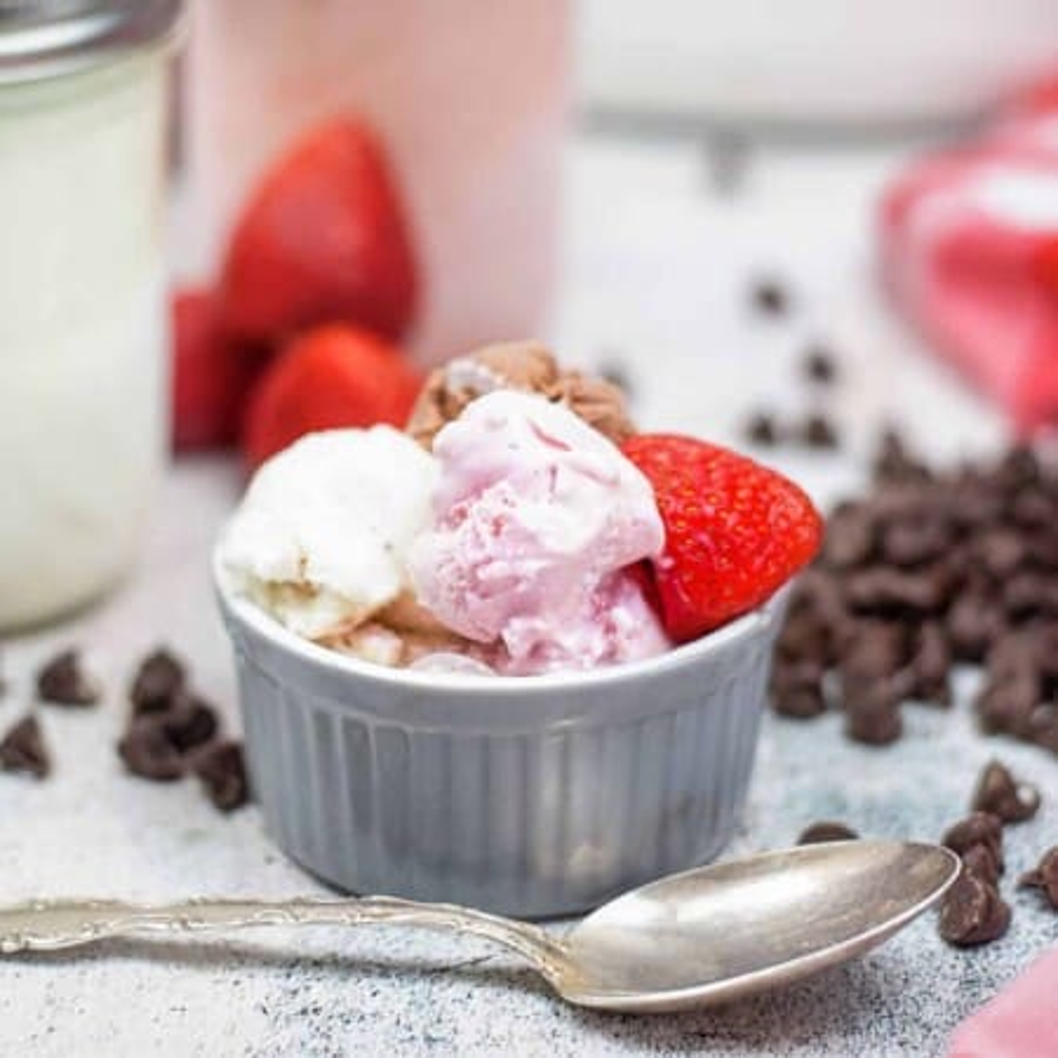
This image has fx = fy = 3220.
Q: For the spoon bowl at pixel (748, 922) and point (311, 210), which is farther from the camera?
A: Point (311, 210).
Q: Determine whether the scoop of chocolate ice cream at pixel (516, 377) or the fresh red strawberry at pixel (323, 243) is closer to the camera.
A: The scoop of chocolate ice cream.
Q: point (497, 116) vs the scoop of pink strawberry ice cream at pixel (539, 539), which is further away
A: Point (497, 116).
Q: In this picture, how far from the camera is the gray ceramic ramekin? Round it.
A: Approx. 48 centimetres.
